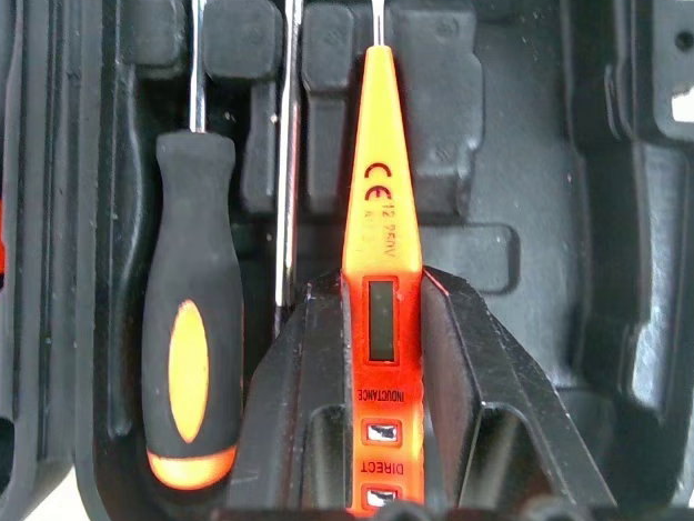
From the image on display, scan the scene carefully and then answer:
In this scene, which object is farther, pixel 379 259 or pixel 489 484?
pixel 379 259

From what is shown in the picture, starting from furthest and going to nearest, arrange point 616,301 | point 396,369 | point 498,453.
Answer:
point 616,301, point 396,369, point 498,453

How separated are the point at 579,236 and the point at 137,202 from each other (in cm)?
11.3

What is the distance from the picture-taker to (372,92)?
100mm

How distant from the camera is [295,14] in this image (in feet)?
0.35

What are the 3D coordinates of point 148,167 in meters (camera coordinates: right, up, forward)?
(-0.046, 0.022, 0.103)

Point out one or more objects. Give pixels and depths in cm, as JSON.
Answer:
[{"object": "tester screwdriver", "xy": [375, 269], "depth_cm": 9.2}]

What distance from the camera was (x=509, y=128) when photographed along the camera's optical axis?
0.12m

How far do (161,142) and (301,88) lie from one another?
0.04 meters

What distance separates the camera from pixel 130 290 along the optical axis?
101mm

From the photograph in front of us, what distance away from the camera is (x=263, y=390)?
0.207 ft

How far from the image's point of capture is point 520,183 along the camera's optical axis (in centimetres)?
11.8

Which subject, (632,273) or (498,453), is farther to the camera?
(632,273)

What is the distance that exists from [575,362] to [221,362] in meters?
0.09

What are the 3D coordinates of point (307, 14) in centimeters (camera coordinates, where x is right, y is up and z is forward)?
(-0.9, 5.7, 10.2)

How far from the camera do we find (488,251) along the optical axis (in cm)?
11.8

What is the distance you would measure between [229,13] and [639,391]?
0.13m

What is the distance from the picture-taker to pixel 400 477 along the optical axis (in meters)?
0.09
